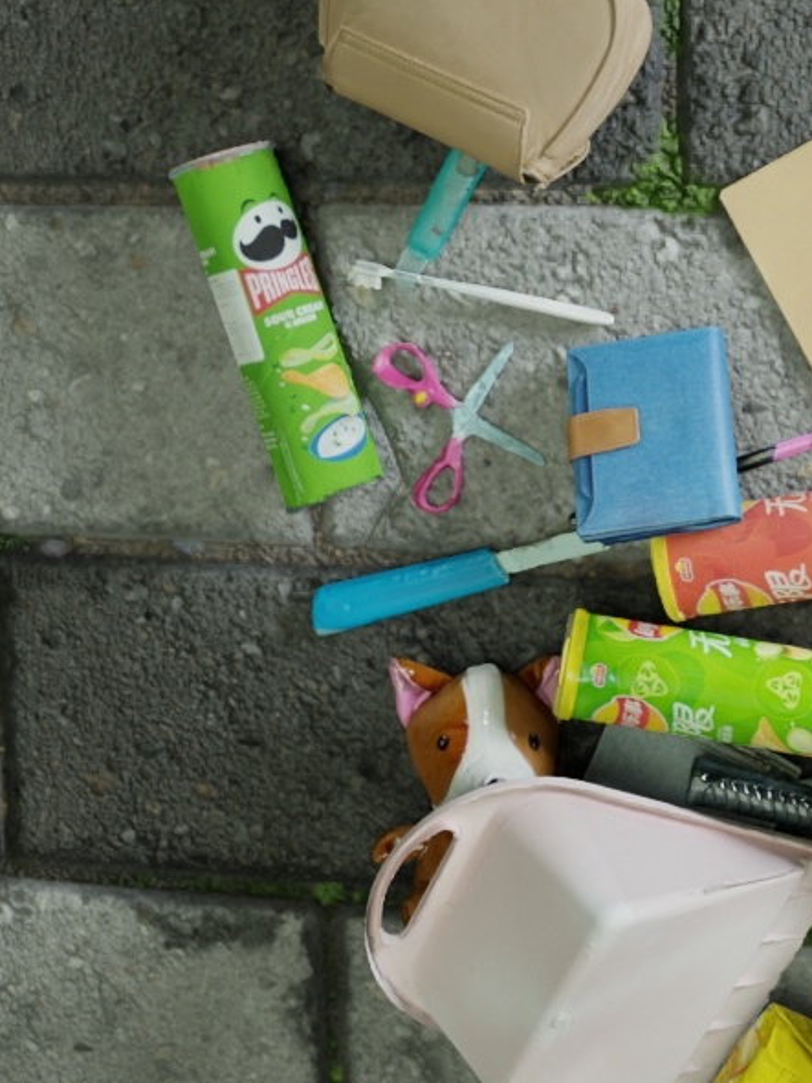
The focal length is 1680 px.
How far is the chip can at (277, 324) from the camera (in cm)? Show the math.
Opposite edges: (218, 152), (338, 493)
Actual size parallel to the image plane ≈ 23.8 cm
Size in pixels = √((338 - 218)² + (493 - 152)²) = 361 px
Depth = focal length × actual size / size in pixels = 1680 × 23.8 / 361 = 110.8 cm
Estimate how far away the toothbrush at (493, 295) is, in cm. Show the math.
Opposite edges: (346, 271), (613, 325)
Actual size parallel to the image plane ≈ 17.9 cm
Size in pixels = √((613 - 346)² + (325 - 271)²) = 272 px
Depth = focal length × actual size / size in pixels = 1680 × 17.9 / 272 = 110.6 cm
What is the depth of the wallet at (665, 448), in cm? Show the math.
Opposite edges: (655, 334), (655, 537)
Actual size parallel to the image plane ≈ 12.9 cm
Size in pixels = 537 - 334 = 203 px
Depth = focal length × actual size / size in pixels = 1680 × 12.9 / 203 = 106.8 cm
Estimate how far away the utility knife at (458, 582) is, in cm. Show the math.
Opposite edges: (311, 617), (606, 544)
Actual size parallel to the image plane ≈ 20.6 cm
Size in pixels = √((606 - 311)² + (617 - 544)²) = 304 px
Depth = focal length × actual size / size in pixels = 1680 × 20.6 / 304 = 113.8 cm
